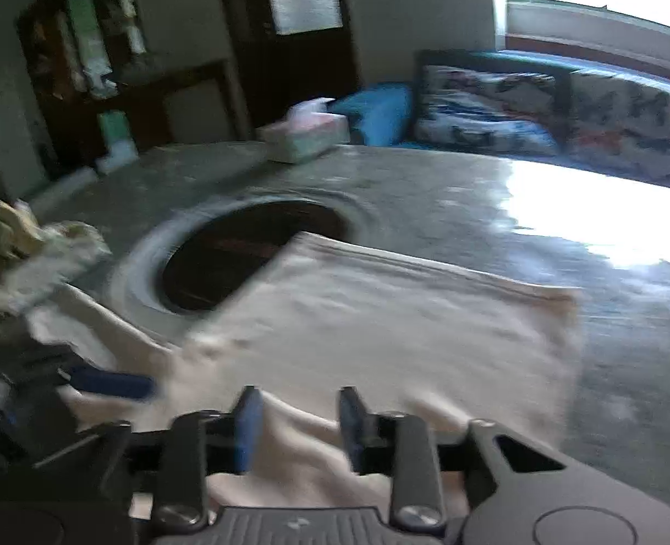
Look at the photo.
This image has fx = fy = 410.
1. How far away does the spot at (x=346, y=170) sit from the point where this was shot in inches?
Approx. 24.4in.
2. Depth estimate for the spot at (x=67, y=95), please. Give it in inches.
Approx. 136.8in.
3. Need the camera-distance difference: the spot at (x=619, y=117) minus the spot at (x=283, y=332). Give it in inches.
Approx. 40.7in.
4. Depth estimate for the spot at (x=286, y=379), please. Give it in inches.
Approx. 11.3in.
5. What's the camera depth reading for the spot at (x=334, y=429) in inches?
Approx. 9.6in.
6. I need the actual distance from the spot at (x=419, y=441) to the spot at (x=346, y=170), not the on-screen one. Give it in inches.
Approx. 22.5in.
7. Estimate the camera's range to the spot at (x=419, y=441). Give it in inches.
Approx. 3.3in.
